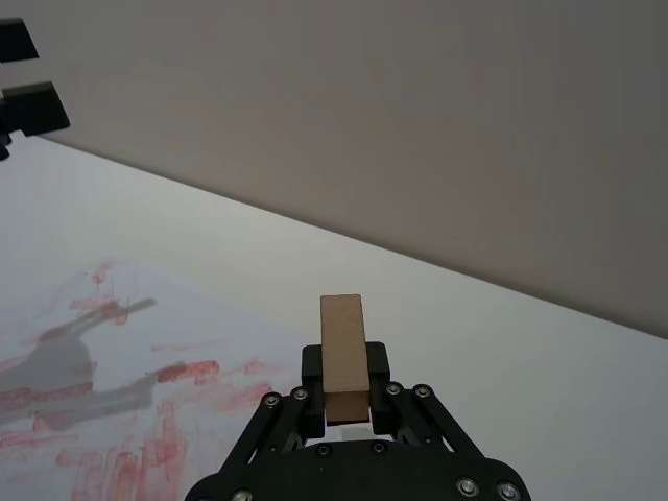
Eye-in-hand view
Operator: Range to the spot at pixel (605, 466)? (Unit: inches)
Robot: 9.8 in
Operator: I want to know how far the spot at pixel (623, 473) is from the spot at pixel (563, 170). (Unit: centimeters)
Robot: 20.3 cm
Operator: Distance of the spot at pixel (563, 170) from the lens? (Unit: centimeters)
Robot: 30.6 cm
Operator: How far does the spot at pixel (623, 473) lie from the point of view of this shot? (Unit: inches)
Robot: 9.6 in
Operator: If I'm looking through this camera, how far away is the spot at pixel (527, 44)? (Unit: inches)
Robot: 10.9 in
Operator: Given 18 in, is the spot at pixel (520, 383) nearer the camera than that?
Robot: Yes
